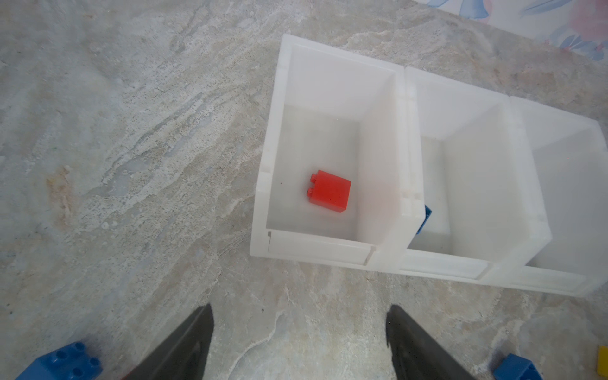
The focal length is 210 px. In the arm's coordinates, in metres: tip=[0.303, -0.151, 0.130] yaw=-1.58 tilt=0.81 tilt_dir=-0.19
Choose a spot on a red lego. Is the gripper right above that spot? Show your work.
Red lego: at (328, 192)
Spot straight below the gripper: (275, 293)
Gap right in the picture ≈ 0.052 m
Gap up in the picture ≈ 0.091 m
Picture right, in the arm's axes = (cos(yaw), sin(yaw)) = (cos(-1.58), sin(-1.58)) = (-0.009, -1.000)
Picture up, in the arm's axes = (-sin(yaw), cos(yaw)) = (1.000, -0.009)
Move = gap right × picture right + gap up × picture up = 0.052 × (-0.009, -1.000) + 0.091 × (1.000, -0.009) = (0.091, -0.053) m
Target = tip + move = (0.303, -0.151) + (0.091, -0.053) = (0.394, -0.204) m
Length of the move = √(0.091² + (-0.053)²) = 0.105 m
Lined up (within 0.02 m)? 0.105 ≥ 0.02, so no
